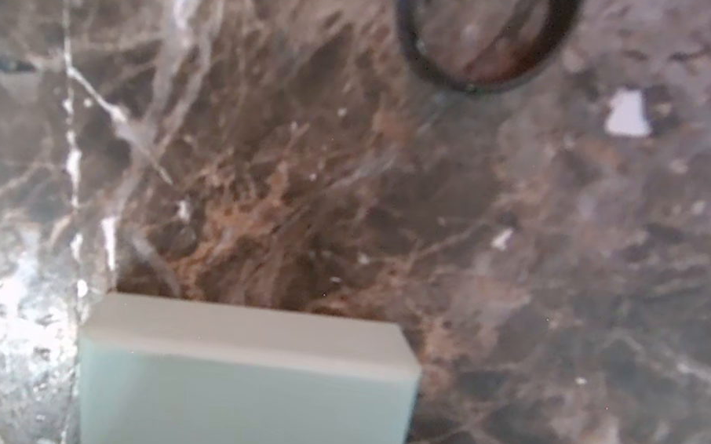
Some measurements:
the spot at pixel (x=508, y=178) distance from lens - 9.3 centimeters
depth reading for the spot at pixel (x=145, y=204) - 8.3 centimeters
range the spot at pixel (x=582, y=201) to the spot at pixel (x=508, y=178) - 1.3 centimeters
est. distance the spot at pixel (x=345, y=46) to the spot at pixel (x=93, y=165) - 4.3 centimeters
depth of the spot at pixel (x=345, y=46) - 8.4 centimeters
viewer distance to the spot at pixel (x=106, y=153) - 8.0 centimeters
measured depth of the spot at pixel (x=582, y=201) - 9.6 centimeters
